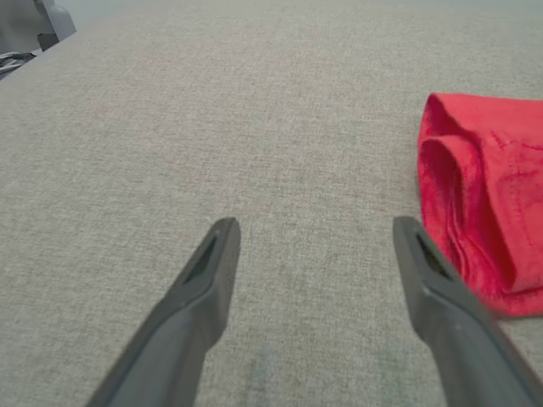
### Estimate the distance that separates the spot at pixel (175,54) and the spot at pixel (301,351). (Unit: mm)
260 millimeters.

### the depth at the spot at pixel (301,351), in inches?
5.7 inches.

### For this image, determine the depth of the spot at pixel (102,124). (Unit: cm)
25.4 centimeters.

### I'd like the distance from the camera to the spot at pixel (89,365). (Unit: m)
0.155 meters.

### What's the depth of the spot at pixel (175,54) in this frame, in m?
0.318 meters.

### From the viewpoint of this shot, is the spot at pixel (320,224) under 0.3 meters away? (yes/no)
Yes.

